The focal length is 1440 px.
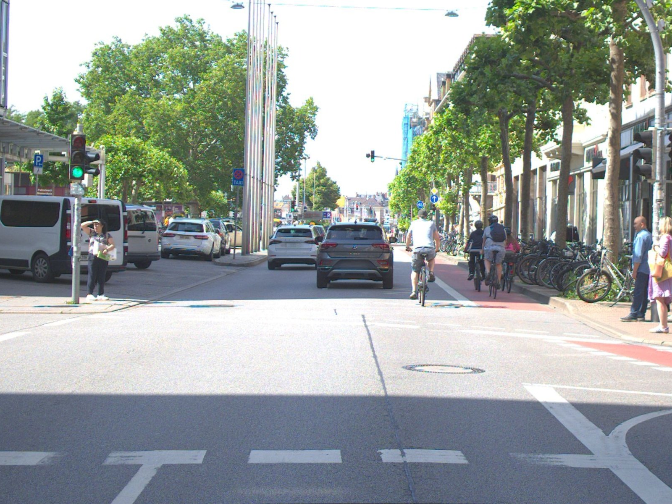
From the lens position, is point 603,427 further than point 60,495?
Yes

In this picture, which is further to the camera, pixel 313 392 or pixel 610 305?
pixel 610 305

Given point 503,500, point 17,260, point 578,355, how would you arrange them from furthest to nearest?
point 17,260 → point 578,355 → point 503,500

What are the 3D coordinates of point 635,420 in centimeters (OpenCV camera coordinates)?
(243, 135, 1164)

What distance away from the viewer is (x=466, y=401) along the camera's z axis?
12.5m

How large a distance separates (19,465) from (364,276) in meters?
23.5

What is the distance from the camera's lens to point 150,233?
40521 mm

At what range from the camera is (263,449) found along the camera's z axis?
32.4 ft

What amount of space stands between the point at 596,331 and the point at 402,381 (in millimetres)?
8386

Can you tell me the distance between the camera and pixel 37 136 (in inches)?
2148

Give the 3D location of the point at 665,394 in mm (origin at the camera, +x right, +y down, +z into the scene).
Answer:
(3085, 1328, 13457)

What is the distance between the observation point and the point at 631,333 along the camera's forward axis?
21005mm

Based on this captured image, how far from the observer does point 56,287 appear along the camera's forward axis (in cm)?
3005

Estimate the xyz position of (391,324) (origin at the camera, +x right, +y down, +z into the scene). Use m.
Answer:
(0.80, 1.05, 20.92)

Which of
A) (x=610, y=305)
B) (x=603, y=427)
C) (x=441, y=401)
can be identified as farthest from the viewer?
(x=610, y=305)

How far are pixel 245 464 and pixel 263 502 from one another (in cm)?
114

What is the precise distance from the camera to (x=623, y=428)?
11.2m

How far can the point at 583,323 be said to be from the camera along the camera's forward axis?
2343 centimetres

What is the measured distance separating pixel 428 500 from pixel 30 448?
10.1 feet

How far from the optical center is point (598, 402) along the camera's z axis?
12.7m

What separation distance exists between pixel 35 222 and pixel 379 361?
18900mm

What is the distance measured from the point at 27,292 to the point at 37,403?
652 inches

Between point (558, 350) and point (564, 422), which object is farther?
point (558, 350)
